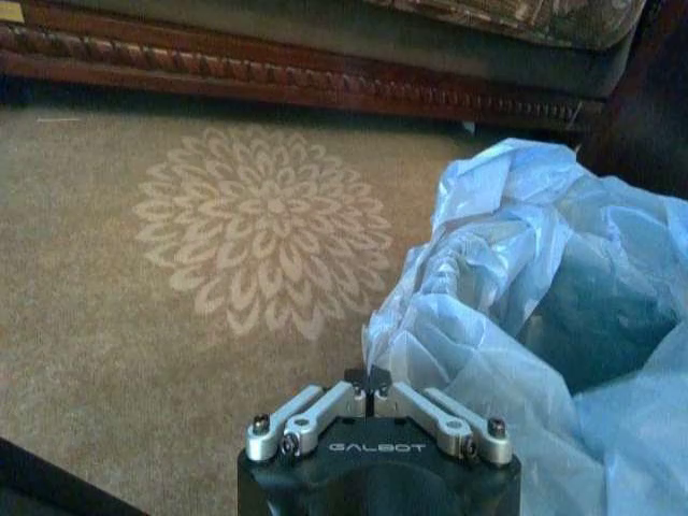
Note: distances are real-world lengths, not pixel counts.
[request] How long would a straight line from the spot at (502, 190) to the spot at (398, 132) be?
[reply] It comes to 70.7 cm.
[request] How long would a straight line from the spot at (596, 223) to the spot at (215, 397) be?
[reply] It comes to 40.1 cm.
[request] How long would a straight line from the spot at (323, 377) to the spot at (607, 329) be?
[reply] It comes to 31.4 cm.
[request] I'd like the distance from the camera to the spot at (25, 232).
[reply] The depth is 46.4 cm.
